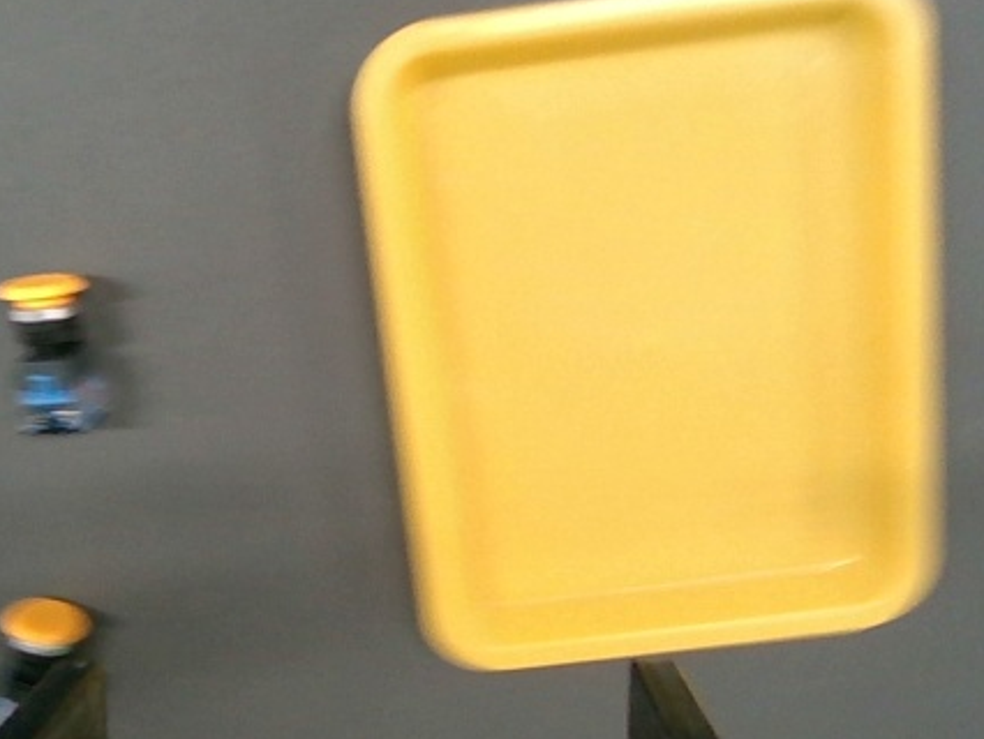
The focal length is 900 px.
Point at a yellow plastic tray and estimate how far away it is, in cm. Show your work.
Location: (650, 206)
Endpoints: (384, 353), (934, 285)
Size in the image = √((934 - 384)² + (353 - 285)²) = 554 px
Physical size ≈ 27.1 cm
Depth = focal length · physical size / size in the image = 900 · 27.1 / 554 = 44.0 cm
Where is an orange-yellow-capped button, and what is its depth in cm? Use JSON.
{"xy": [45, 626], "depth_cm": 48.9}
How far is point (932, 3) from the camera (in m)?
0.427
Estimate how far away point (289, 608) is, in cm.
50.9
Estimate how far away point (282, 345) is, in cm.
47.4
